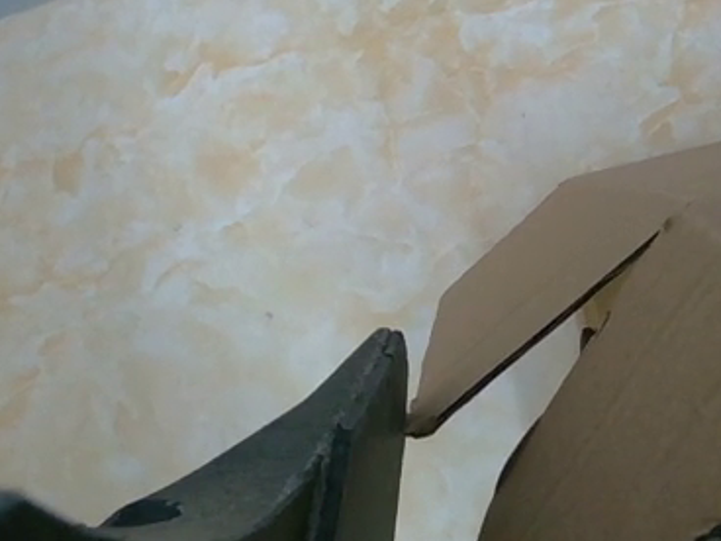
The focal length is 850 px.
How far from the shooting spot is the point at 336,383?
12.0 centimetres

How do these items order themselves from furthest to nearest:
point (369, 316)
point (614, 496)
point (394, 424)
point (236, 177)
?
point (236, 177) → point (369, 316) → point (394, 424) → point (614, 496)

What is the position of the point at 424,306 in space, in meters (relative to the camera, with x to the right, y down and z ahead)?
(0.027, 0.015, 0.350)

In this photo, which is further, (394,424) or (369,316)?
(369,316)

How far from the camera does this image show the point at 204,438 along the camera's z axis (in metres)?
0.359

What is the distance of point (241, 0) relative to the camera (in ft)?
1.324

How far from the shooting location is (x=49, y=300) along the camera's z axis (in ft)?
1.279

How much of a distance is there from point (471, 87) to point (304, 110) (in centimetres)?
7.5

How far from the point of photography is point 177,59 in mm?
404

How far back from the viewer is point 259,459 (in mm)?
92

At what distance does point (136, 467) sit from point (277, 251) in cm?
10.4

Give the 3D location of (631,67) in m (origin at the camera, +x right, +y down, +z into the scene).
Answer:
(0.118, -0.088, 0.352)

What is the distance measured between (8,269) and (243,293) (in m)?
0.108

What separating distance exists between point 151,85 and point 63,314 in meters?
0.110

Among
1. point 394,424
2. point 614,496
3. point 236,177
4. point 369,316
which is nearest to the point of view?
point 614,496

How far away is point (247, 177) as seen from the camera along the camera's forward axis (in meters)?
0.382

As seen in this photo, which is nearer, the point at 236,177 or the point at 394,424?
the point at 394,424

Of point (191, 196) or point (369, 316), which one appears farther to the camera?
point (191, 196)

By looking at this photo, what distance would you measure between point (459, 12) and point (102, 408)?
0.751ft

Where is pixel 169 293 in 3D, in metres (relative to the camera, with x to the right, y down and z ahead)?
(-0.079, 0.009, 0.378)

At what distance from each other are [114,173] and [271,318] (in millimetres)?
101

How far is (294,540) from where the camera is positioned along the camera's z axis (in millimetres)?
72

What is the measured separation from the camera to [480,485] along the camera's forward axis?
328 mm
